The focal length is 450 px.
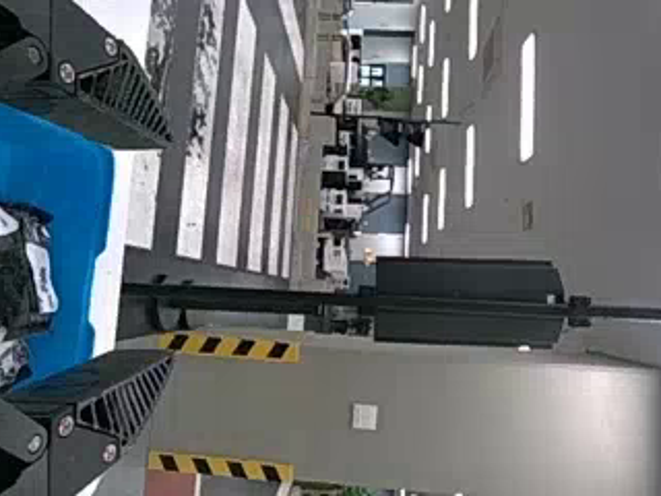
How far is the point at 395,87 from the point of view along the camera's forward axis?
7.616 meters

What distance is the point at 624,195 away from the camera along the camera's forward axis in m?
2.829

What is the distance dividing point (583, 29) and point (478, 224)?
3039 millimetres

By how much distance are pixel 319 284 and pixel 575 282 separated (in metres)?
4.954

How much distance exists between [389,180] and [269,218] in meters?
4.345

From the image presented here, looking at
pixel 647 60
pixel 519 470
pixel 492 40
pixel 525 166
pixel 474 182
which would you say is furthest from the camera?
pixel 474 182

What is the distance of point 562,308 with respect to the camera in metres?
1.616

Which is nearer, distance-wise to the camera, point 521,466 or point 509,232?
point 521,466

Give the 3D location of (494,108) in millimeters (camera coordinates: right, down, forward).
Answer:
(2090, -1778, 5692)

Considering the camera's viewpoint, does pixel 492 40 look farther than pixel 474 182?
No

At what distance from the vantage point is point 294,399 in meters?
2.396

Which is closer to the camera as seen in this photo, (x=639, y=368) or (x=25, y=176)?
(x=25, y=176)

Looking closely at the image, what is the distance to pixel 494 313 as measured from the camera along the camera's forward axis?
165.6 cm

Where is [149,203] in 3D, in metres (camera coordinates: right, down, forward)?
(-0.943, -0.232, 2.332)

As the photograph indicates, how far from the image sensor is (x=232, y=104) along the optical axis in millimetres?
3535

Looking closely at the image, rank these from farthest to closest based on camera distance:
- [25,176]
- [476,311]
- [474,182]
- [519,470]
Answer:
[474,182] → [519,470] → [476,311] → [25,176]

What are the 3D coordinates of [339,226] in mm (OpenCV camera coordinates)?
(187, -442, 9146)

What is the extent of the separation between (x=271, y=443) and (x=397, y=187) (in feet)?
23.165

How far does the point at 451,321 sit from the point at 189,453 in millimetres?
1611

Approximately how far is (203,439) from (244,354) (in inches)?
19.53

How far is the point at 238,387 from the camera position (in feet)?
7.956

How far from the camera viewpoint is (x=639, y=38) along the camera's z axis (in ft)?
9.058

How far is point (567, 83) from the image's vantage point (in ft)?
12.153
